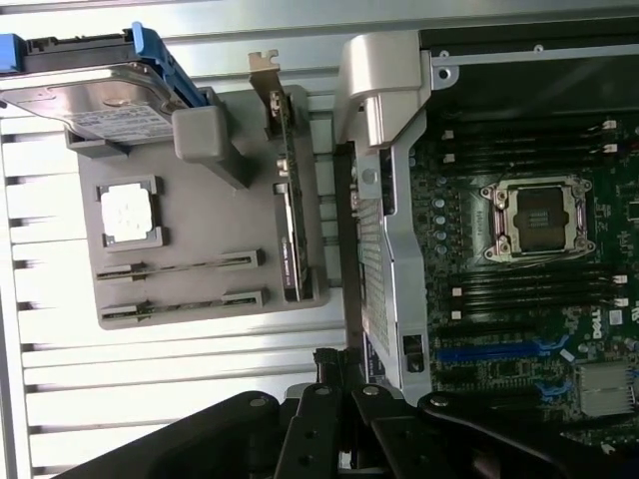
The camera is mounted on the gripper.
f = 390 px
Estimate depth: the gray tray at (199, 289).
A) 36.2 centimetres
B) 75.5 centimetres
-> A) 36.2 centimetres
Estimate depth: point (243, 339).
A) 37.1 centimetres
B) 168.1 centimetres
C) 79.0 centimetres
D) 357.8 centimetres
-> A) 37.1 centimetres
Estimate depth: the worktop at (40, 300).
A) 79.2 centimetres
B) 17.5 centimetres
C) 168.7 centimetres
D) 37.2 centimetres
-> D) 37.2 centimetres
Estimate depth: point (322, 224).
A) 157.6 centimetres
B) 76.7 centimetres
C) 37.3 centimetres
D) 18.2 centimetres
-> C) 37.3 centimetres
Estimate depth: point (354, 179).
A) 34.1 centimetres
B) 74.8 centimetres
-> A) 34.1 centimetres
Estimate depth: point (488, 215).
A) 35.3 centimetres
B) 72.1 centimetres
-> A) 35.3 centimetres
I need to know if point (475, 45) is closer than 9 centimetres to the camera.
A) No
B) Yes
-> A) No
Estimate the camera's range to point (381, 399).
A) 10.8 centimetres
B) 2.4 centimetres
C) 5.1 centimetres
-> A) 10.8 centimetres
